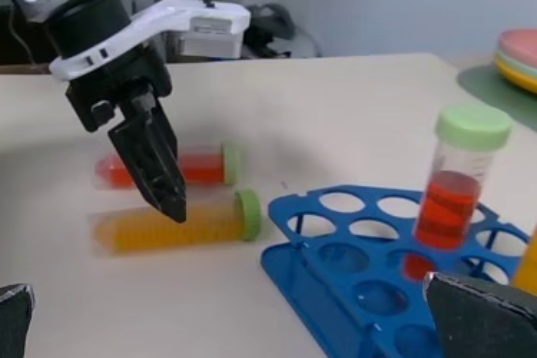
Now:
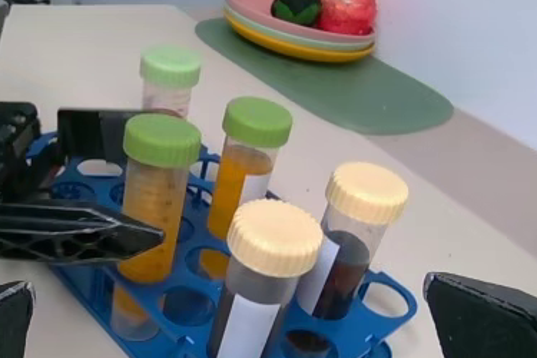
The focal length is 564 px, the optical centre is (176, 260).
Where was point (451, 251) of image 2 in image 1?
out of view
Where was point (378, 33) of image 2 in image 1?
out of view
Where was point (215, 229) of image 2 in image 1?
hidden
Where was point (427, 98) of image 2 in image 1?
out of view
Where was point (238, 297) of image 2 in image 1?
out of view
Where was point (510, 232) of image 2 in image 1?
out of view
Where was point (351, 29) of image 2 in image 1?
out of view
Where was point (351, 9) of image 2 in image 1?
out of view
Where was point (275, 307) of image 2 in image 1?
out of view
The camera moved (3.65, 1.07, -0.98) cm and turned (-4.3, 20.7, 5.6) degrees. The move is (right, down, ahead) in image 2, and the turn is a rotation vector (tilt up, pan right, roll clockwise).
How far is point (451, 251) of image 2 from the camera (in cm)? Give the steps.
In image 1: out of view, so can't triangulate
Depth ≈ 43.1 cm
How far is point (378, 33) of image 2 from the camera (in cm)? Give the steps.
In image 1: out of view, so can't triangulate
Depth ≈ 74.4 cm
